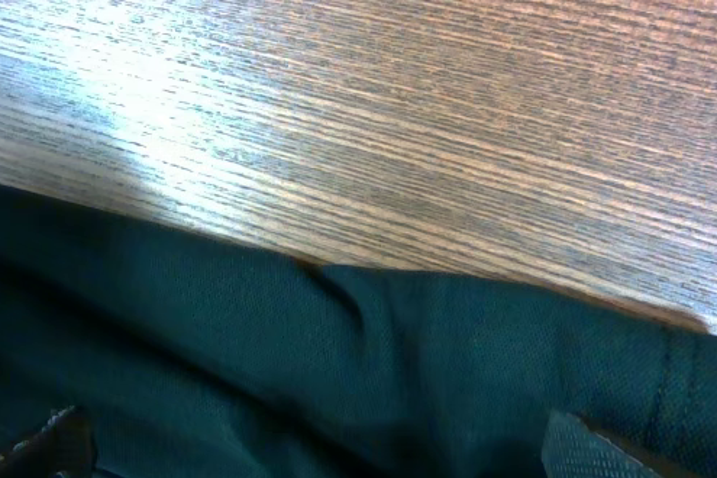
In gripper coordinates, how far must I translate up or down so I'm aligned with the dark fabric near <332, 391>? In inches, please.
Down by 0.9 in.
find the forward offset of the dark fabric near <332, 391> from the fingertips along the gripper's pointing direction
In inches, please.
Roughly 1.6 in.
